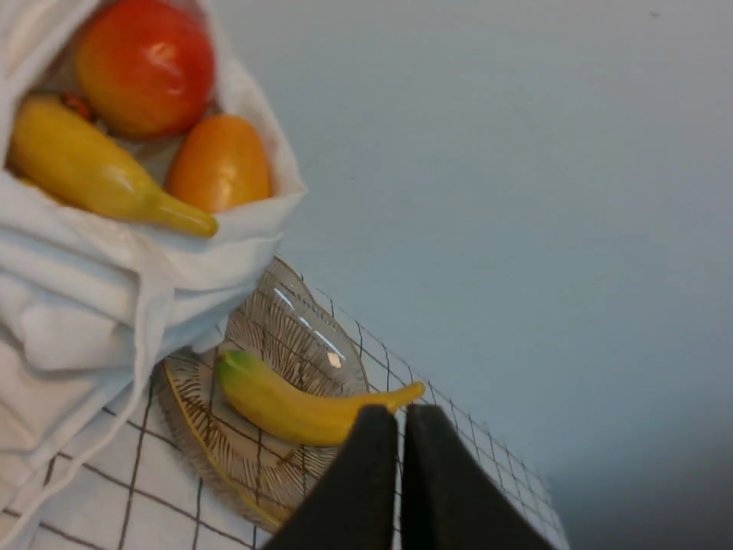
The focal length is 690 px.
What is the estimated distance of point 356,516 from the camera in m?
0.08

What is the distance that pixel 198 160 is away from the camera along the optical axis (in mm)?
369

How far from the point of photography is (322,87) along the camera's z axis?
23.06 inches

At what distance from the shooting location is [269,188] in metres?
0.41

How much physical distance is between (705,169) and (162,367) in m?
0.53

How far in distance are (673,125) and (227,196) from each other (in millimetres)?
447

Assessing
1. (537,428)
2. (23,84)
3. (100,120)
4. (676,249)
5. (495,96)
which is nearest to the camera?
(23,84)

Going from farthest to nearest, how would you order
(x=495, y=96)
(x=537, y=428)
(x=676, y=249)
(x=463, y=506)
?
(x=537, y=428) → (x=676, y=249) → (x=495, y=96) → (x=463, y=506)

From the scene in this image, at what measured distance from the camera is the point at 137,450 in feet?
1.30

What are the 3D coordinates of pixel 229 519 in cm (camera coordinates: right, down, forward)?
(-8.5, 15.3, 43.4)

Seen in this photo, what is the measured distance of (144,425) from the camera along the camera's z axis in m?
0.41

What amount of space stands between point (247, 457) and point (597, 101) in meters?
0.42

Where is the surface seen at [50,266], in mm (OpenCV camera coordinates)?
(-138, -4, 308)

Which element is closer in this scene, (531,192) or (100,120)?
(100,120)

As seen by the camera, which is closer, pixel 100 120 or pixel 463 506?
pixel 463 506

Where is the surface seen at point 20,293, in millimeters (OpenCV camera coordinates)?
(-153, 8, 312)

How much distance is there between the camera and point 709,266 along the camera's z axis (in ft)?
2.42

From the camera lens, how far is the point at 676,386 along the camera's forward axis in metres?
0.87

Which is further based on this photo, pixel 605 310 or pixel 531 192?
pixel 605 310

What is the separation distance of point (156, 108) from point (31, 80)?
59mm

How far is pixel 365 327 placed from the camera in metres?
0.77

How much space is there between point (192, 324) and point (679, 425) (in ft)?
2.53

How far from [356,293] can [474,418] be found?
276mm
